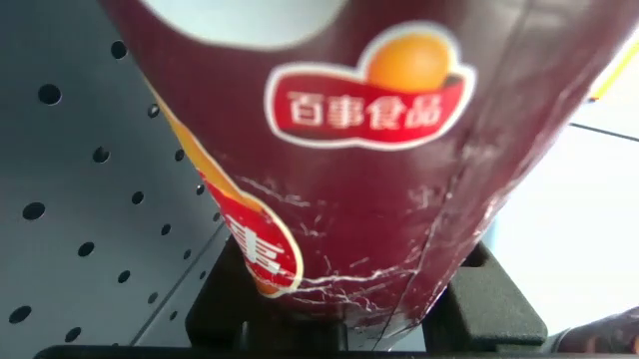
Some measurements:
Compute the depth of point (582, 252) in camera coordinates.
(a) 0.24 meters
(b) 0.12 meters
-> (a) 0.24 meters
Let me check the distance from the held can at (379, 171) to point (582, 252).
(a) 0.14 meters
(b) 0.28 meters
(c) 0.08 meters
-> (b) 0.28 meters
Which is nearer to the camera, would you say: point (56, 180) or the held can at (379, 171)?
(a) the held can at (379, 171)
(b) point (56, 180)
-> (a) the held can at (379, 171)
